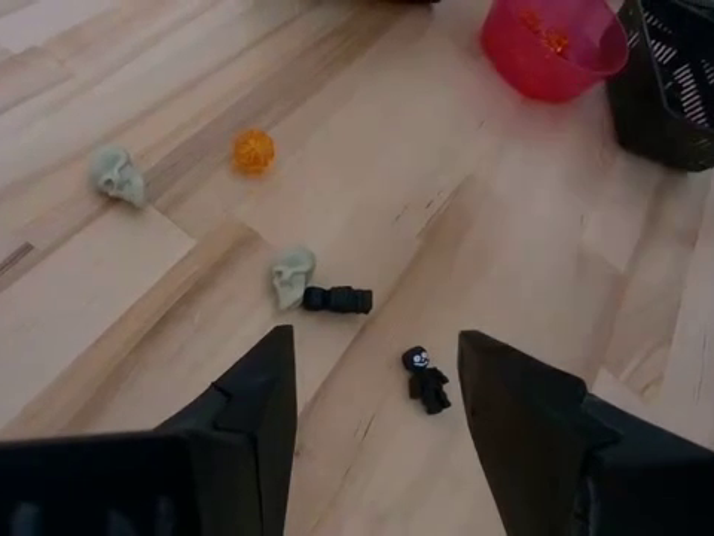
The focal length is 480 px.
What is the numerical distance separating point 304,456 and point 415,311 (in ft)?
0.33

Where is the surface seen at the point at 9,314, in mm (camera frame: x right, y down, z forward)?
(-148, 20, 204)

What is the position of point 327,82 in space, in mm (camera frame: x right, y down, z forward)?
(-19, -123, 320)

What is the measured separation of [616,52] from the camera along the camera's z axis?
15.91 inches

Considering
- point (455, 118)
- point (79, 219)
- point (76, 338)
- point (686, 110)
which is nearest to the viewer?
point (76, 338)

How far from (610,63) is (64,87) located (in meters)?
0.41

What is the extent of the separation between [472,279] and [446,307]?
0.095ft

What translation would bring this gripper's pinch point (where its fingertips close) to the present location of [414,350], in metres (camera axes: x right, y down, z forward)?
(0.020, 0.024, 0.145)

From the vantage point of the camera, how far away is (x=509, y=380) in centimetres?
8.3

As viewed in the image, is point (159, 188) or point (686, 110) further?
point (686, 110)

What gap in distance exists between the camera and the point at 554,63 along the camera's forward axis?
1.190ft

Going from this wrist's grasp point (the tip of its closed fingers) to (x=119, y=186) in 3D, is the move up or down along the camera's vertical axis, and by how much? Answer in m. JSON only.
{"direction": "up", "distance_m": 0.059}

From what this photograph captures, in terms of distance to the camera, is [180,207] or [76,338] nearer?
[76,338]

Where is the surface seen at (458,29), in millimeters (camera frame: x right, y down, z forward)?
(83, -195, 393)

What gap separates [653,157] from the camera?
40.8 cm

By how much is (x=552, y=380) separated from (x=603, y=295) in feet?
0.93

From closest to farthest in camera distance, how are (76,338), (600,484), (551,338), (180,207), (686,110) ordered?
(600,484), (76,338), (180,207), (551,338), (686,110)

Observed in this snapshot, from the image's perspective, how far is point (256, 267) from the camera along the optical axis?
251mm

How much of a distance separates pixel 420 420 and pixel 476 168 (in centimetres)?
17.9

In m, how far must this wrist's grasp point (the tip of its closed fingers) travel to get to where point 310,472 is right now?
0.14

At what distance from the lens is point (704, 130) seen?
36.7cm

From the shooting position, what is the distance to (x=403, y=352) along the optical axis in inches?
10.27

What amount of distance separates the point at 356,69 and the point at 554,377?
0.976 ft

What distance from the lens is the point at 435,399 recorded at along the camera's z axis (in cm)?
24.8

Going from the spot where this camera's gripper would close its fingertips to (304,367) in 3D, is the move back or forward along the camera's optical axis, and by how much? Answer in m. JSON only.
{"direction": "forward", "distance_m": 0.130}

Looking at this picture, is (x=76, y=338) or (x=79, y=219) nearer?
(x=76, y=338)

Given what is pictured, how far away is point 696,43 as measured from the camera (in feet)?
1.53
